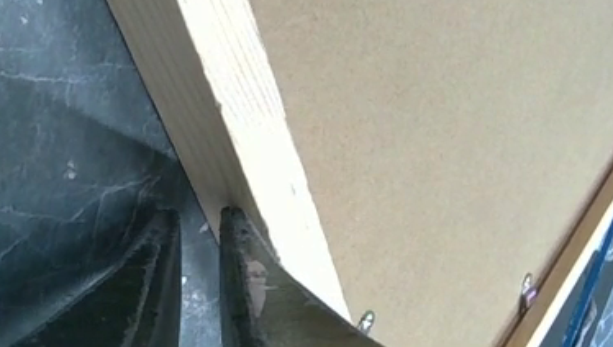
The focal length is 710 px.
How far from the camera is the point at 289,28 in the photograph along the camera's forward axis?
0.155m

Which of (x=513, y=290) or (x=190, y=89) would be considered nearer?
(x=190, y=89)

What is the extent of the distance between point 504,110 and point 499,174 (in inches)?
1.04

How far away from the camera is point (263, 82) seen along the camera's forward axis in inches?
5.15

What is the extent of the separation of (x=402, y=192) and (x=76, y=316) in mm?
144

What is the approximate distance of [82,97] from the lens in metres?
0.123

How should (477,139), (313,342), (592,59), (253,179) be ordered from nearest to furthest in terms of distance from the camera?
(313,342) < (253,179) < (477,139) < (592,59)

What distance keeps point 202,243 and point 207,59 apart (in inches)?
2.22

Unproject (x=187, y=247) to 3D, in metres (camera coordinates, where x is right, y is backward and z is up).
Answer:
(-0.027, -0.158, -0.017)

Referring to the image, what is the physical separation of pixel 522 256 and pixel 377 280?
123mm

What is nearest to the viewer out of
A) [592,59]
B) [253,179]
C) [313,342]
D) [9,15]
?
[313,342]

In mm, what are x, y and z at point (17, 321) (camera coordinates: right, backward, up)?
(-54, -126, -28)

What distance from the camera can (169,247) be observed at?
0.118 m

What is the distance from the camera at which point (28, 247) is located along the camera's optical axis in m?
0.124

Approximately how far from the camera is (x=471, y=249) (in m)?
0.275

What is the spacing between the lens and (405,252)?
0.761ft

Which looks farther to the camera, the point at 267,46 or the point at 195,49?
the point at 267,46

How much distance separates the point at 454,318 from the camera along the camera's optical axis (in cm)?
28.1

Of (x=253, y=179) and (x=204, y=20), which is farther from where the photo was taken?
(x=253, y=179)

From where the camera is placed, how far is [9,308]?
4.88 inches

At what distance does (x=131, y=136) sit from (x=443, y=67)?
11.2 cm

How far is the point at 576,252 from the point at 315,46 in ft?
0.818

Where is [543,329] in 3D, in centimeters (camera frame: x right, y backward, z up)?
(10.7, -34.8, -7.2)
